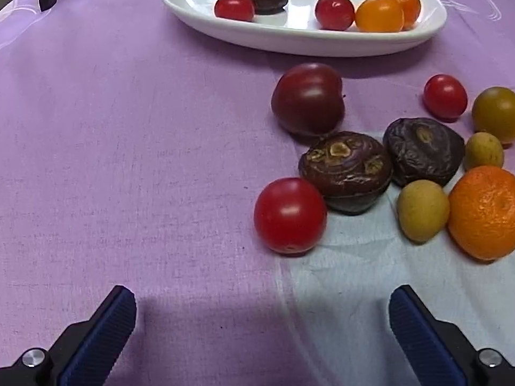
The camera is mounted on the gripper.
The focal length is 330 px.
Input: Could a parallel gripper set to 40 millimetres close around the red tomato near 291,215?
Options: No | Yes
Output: Yes
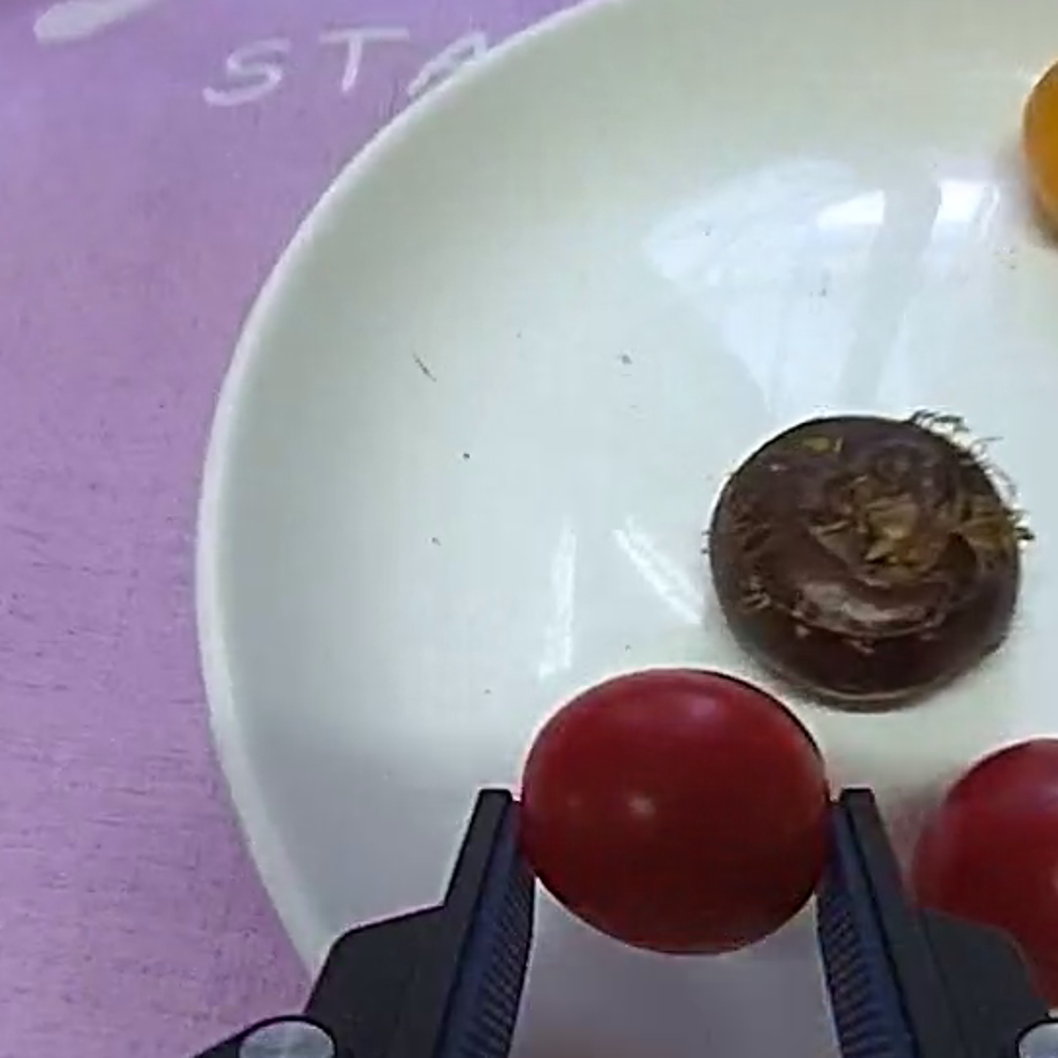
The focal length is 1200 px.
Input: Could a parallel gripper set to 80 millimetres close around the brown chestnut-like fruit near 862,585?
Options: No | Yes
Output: Yes
